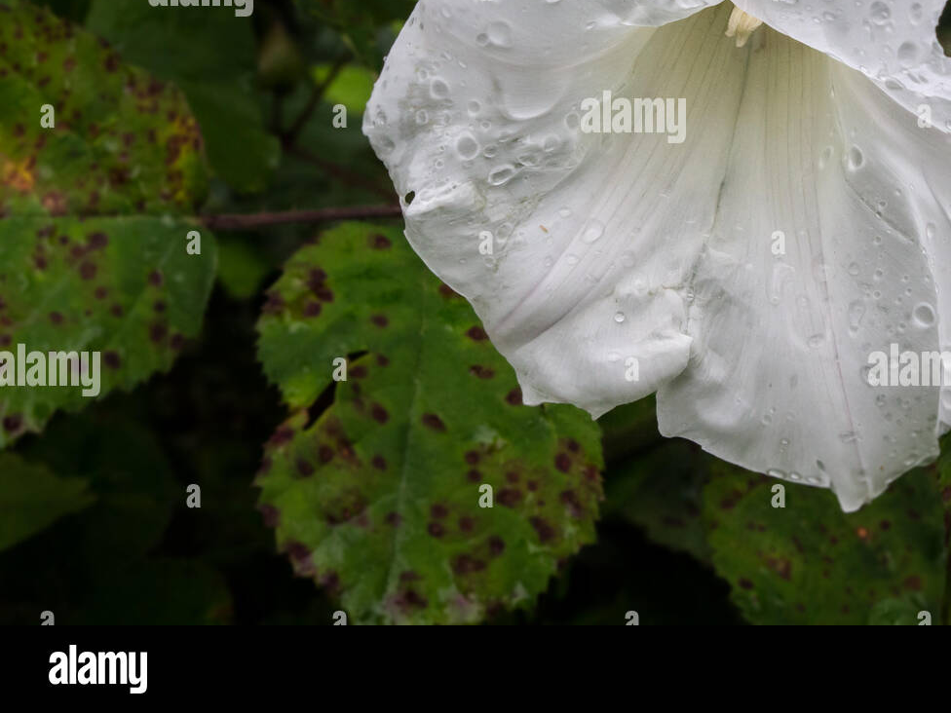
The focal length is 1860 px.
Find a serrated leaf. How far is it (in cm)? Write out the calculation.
Pixel: (413, 444)
Edges: (303, 251), (508, 604)
Span in the image = sqrt((508 - 303)^2 + (604 - 251)^2) = 408 px
Actual span ≈ 3.8 cm
Depth = focal length * actual span / span in the image = 1860 * 3.8 / 408 = 17.3 cm
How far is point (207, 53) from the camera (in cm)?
22.7
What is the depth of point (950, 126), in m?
0.158
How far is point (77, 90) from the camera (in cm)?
19.4
